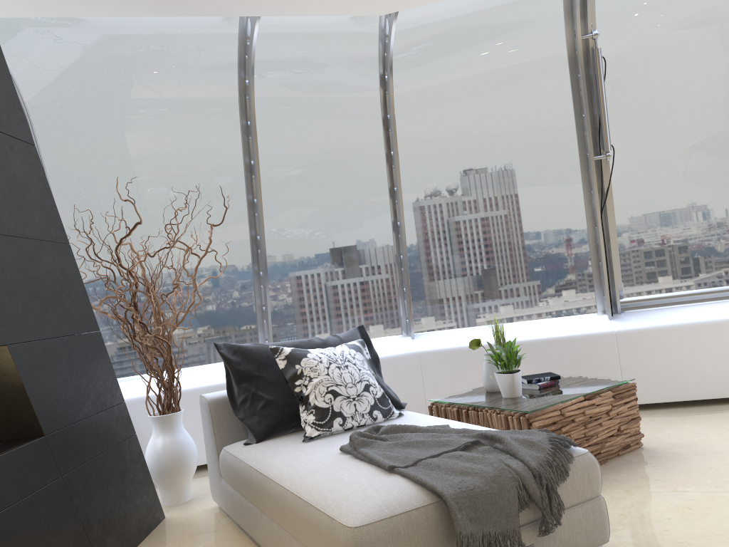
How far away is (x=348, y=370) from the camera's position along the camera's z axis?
350 cm

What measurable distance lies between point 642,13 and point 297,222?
10.00ft

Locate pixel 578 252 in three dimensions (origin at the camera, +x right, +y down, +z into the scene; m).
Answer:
(1.78, -0.18, 5.27)

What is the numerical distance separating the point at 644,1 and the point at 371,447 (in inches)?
150

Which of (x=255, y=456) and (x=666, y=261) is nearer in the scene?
(x=255, y=456)

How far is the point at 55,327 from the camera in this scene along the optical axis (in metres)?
2.82

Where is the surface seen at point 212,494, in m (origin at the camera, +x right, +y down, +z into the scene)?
(-0.92, 1.34, 3.83)

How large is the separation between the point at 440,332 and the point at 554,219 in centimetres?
138

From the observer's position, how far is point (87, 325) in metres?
3.12

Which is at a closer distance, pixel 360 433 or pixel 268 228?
pixel 360 433

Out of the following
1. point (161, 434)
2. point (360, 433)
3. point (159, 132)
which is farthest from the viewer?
point (159, 132)

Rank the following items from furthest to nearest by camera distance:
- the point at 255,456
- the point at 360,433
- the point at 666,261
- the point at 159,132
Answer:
1. the point at 666,261
2. the point at 159,132
3. the point at 255,456
4. the point at 360,433

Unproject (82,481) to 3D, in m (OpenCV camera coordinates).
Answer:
(-1.29, 0.95, 2.88)

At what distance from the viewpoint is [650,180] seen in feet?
16.4

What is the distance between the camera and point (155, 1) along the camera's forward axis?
11.3ft

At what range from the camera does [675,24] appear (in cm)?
462

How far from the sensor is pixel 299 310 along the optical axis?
17.8ft

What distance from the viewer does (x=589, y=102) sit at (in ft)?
16.0

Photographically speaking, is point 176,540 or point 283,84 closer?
point 176,540

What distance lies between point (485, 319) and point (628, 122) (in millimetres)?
1991

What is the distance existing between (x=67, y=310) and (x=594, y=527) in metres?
2.49

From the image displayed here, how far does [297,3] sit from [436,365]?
2959 mm

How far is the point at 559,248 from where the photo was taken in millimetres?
5289
